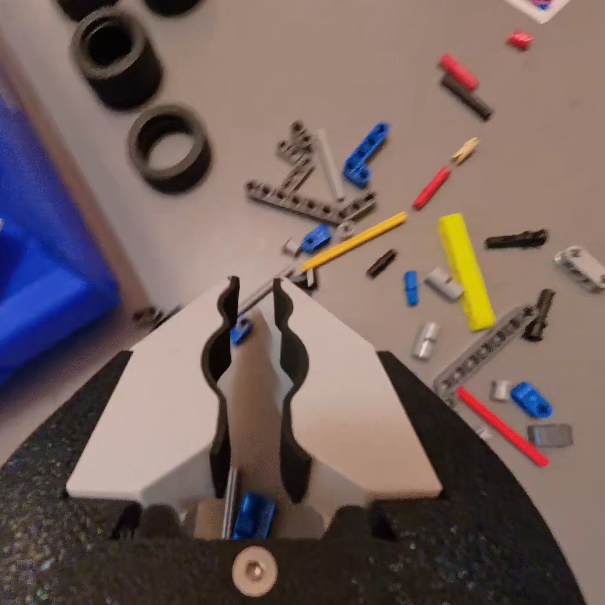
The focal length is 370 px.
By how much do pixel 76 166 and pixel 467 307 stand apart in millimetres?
219

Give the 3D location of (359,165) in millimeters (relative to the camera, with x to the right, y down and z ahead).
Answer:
(26, -66, 188)

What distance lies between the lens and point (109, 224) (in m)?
0.190

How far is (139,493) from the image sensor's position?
0.058 meters

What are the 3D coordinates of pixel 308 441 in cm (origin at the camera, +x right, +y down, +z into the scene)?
(0.1, 2.8, 7.2)

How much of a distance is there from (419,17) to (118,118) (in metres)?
0.172

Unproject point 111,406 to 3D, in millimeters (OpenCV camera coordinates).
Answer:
(-42, 23, 74)

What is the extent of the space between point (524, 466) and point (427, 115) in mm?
173

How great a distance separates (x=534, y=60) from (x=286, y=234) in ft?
0.498

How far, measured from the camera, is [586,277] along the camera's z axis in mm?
179

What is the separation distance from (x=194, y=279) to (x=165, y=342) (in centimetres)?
9.5

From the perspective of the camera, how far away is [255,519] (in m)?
0.161

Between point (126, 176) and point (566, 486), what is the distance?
0.849ft

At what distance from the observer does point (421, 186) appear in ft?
0.638

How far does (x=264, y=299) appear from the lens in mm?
183

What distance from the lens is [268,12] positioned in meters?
0.213

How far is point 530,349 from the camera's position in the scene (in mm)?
180

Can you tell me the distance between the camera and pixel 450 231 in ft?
0.600
